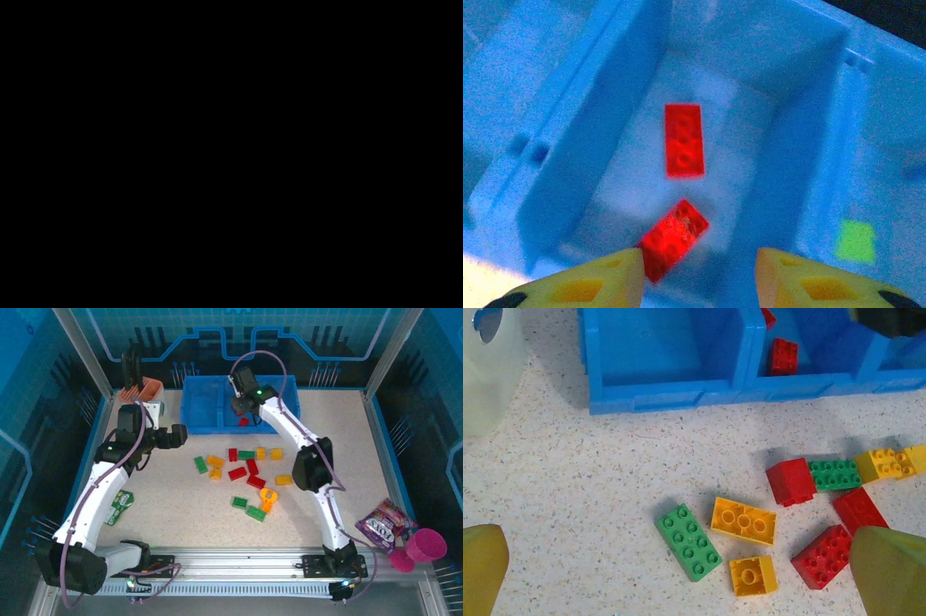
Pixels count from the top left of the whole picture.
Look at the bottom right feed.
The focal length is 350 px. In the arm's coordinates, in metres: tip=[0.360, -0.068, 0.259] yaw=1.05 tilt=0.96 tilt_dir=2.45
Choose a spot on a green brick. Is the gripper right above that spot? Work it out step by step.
Green brick: at (689, 541)
Spot straight below the gripper: (613, 578)
Gap right in the image: about 0.065 m
Gap up in the image: about 0.031 m
Image right, in the arm's axes = (cos(yaw), sin(yaw)) = (cos(1.05), sin(1.05)) = (0.498, 0.867)
Image up, in the arm's axes = (-sin(yaw), cos(yaw)) = (-0.867, 0.498)
Move = gap right * image right + gap up * image up = 0.065 * (0.498, 0.867) + 0.031 * (-0.867, 0.498) = (0.005, 0.072) m
Target = tip + move = (0.360, -0.068) + (0.005, 0.072) = (0.365, 0.004) m
Distance to move = sqrt(0.005^2 + 0.072^2) = 0.072 m
Lined up (within 0.02 m)? 0.072 >= 0.02, so no
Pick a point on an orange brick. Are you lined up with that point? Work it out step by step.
Orange brick: at (743, 521)
Spot straight below the gripper: (613, 578)
Gap right in the image: about 0.122 m
Gap up in the image: about 0.051 m
Image right, in the arm's axes = (cos(yaw), sin(yaw)) = (cos(1.05), sin(1.05)) = (0.498, 0.867)
Image up, in the arm's axes = (-sin(yaw), cos(yaw)) = (-0.867, 0.498)
Move = gap right * image right + gap up * image up = 0.122 * (0.498, 0.867) + 0.051 * (-0.867, 0.498) = (0.017, 0.131) m
Target = tip + move = (0.360, -0.068) + (0.017, 0.131) = (0.377, 0.063) m
Distance to move = sqrt(0.017^2 + 0.131^2) = 0.132 m
Lined up (within 0.02 m)? 0.132 >= 0.02, so no
